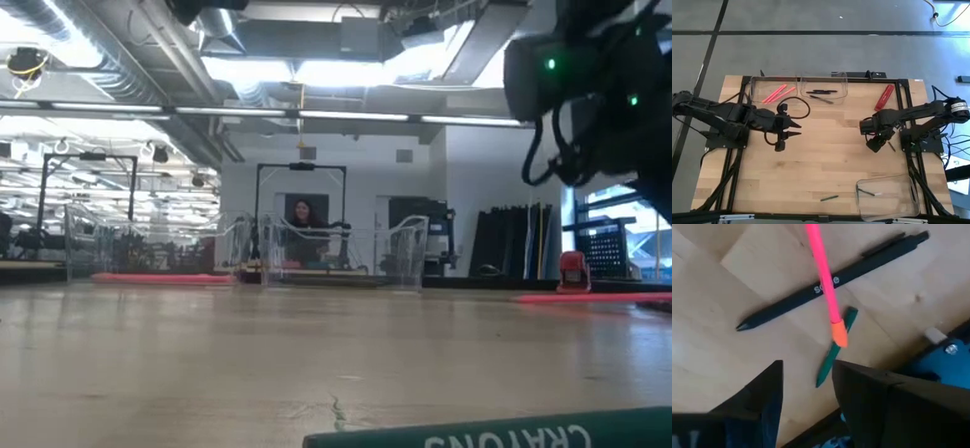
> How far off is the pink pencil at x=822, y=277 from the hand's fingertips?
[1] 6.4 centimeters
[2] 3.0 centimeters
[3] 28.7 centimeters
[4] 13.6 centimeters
1
